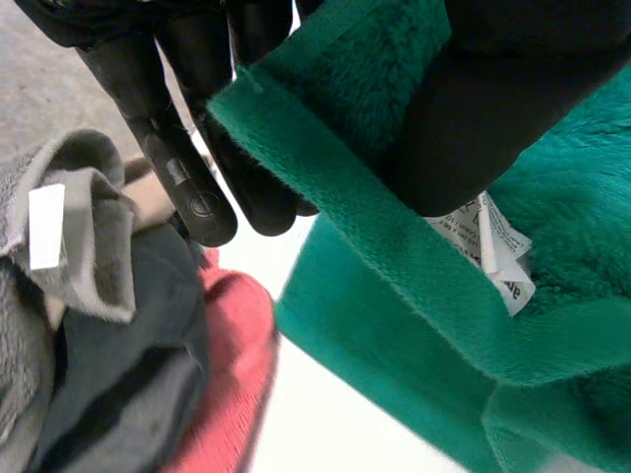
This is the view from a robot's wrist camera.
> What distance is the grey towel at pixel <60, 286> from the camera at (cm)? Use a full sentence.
In this image, the depth of the grey towel at pixel <60, 286> is roughly 22.7 cm.
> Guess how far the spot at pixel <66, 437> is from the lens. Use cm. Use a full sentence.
The distance from the camera to the spot at pixel <66, 437> is 19.7 cm.
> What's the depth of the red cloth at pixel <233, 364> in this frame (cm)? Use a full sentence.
Looking through the camera, the red cloth at pixel <233, 364> is about 22.1 cm away.
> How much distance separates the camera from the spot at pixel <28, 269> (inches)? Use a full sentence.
Measured from the camera, the spot at pixel <28, 269> is 9.1 in away.
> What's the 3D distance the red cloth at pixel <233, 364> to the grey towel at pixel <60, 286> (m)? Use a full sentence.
A straight line from the red cloth at pixel <233, 364> to the grey towel at pixel <60, 286> would be 0.113 m long.
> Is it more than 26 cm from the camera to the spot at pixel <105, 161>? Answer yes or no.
Yes.
